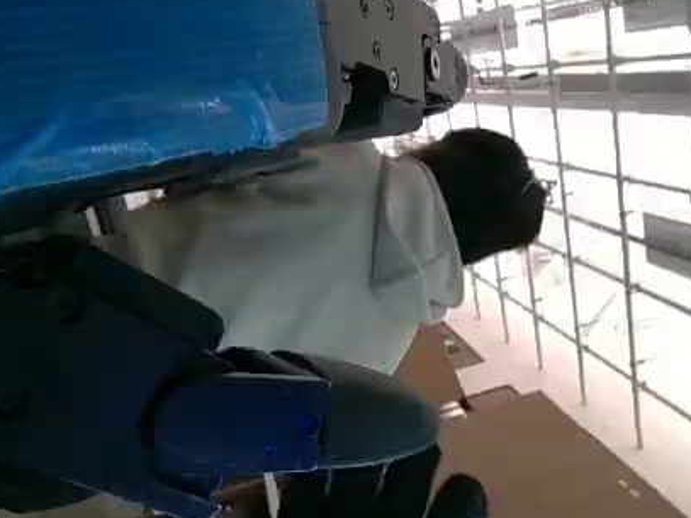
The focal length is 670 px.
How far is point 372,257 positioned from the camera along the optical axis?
0.81m

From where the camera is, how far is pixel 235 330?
78.8 centimetres

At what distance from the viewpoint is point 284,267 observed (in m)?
0.78

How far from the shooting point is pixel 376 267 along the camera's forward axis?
2.656 ft

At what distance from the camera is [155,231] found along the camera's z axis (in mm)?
768

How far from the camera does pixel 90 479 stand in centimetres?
8.8

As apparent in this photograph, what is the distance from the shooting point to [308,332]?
810 mm

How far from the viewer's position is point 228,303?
30.67 inches
